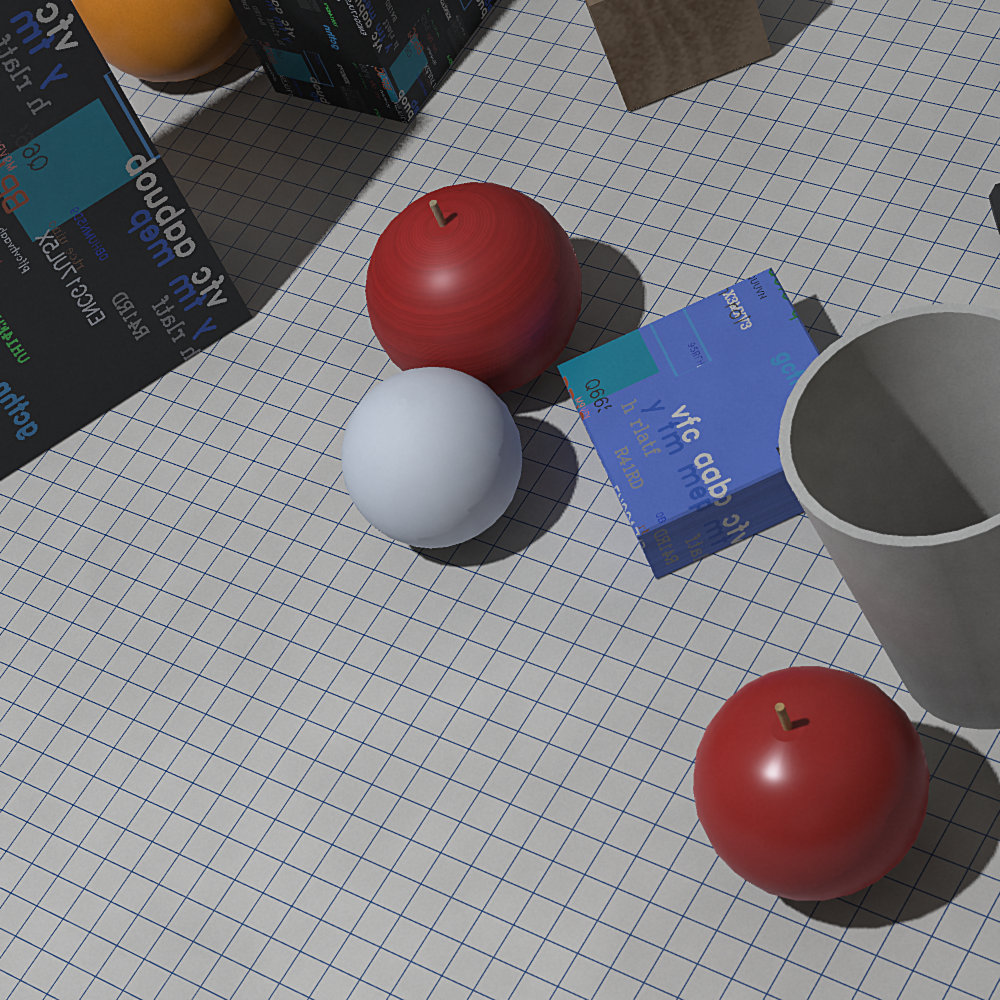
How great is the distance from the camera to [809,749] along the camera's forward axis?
70.1 cm

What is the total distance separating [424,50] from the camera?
97.1 cm

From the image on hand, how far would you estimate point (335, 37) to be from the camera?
0.953 metres

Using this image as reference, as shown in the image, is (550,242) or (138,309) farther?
(138,309)

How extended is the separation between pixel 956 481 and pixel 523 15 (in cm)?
31.8

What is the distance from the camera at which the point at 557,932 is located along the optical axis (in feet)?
2.487

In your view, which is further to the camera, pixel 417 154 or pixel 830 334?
pixel 417 154

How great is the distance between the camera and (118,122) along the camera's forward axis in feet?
2.821

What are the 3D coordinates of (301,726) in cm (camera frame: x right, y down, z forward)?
(-6.1, 7.0, 82.8)

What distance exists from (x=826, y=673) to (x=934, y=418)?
0.078 metres

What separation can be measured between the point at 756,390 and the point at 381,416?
0.115 metres

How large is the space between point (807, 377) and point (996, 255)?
173 mm

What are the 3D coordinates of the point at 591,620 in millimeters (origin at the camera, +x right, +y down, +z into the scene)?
(28, 37, 819)

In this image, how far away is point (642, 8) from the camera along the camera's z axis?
91.0cm

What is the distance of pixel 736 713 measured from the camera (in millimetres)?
717

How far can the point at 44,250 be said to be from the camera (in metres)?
0.877

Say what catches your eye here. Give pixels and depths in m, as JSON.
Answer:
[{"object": "box", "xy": [697, 419], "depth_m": 0.822}]
